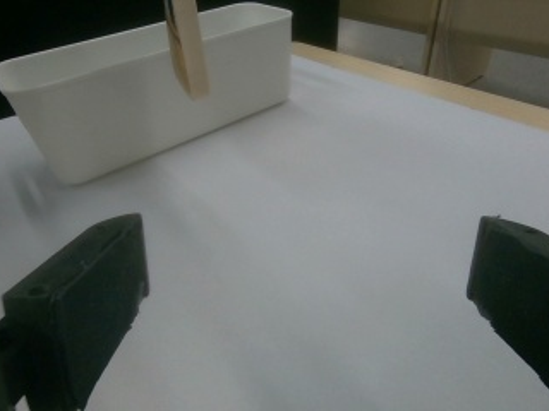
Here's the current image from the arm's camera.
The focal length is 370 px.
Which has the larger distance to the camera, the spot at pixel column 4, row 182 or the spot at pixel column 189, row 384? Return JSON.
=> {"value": "spot at pixel column 4, row 182"}
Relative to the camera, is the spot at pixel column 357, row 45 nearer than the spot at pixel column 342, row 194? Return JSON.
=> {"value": false}
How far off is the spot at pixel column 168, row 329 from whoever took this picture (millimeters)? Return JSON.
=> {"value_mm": 219}
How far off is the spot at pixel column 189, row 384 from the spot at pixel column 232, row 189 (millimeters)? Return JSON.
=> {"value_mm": 165}
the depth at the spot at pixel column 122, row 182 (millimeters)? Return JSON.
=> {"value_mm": 336}
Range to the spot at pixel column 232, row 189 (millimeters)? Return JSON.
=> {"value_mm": 318}
